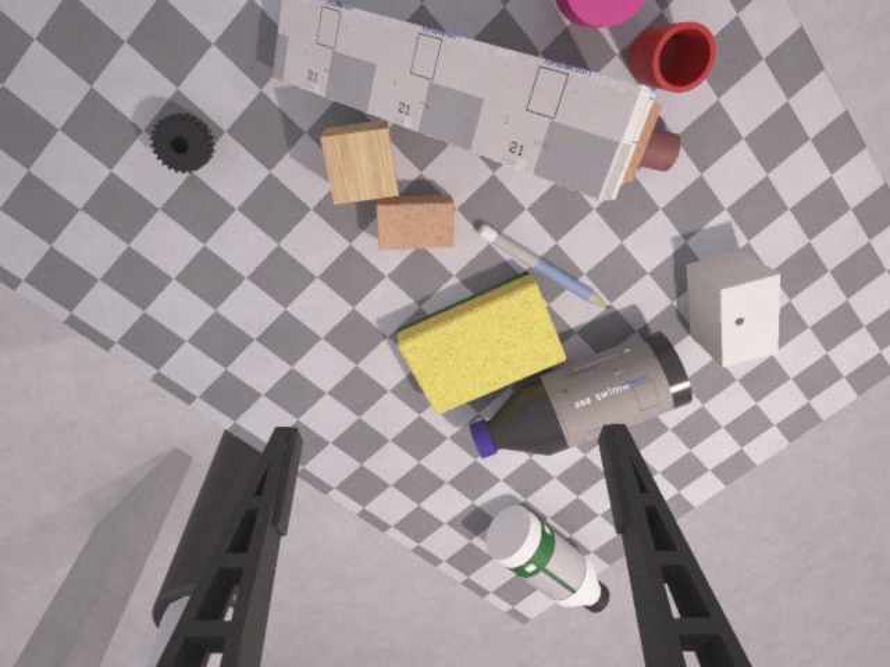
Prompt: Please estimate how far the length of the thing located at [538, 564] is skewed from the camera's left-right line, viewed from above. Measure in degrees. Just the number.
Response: 46

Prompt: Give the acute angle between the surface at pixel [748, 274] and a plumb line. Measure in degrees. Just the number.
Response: 1

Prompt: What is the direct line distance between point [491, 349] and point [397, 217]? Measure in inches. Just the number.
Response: 4.9

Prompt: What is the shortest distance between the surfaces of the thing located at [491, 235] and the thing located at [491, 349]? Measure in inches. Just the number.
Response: 0.2

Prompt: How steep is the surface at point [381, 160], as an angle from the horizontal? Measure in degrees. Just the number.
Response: 0

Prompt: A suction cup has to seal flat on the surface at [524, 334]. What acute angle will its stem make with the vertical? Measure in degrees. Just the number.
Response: 0

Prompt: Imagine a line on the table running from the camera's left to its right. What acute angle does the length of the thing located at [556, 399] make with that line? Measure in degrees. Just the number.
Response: 22

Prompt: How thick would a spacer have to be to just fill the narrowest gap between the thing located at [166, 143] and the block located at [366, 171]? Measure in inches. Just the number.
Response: 2.9

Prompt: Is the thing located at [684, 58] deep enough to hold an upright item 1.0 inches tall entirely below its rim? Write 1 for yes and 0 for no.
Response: 1

